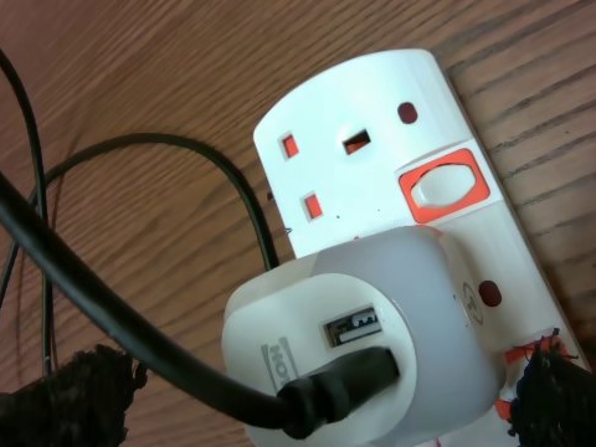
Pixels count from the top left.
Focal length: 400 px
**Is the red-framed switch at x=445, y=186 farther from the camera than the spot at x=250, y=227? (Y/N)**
N

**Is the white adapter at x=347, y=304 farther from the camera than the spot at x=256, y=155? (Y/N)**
N

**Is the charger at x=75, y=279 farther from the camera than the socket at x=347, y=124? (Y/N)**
N

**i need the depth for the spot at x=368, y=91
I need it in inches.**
4.7in

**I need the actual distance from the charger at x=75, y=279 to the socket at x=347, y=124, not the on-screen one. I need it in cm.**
8.8cm

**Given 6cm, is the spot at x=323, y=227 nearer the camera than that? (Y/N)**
N

